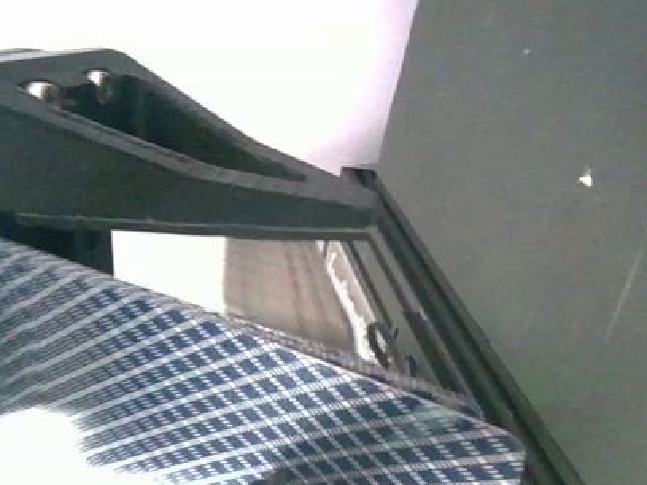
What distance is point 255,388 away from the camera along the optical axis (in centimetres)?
9.3

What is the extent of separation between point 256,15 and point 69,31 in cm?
14.3

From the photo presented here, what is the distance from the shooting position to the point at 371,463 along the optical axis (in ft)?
0.29

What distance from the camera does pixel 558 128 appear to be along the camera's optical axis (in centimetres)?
29.8

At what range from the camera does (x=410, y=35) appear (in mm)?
475

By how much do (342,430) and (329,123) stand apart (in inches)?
20.28

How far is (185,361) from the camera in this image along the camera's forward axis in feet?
0.32

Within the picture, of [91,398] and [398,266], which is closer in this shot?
[91,398]

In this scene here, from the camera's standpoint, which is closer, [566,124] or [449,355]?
[566,124]

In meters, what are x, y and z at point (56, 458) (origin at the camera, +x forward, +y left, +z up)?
(0.115, 0.049, -0.040)

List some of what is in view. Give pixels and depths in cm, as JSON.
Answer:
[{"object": "black rail", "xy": [442, 337], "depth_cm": 38.4}]

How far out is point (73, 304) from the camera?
10.6 centimetres

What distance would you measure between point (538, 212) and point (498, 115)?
0.07 meters

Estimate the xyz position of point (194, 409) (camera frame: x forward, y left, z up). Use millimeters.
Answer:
(99, 20, -27)

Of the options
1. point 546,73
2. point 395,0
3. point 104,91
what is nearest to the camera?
point 104,91

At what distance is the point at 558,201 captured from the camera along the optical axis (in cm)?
29.4

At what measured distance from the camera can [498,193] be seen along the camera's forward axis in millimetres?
347
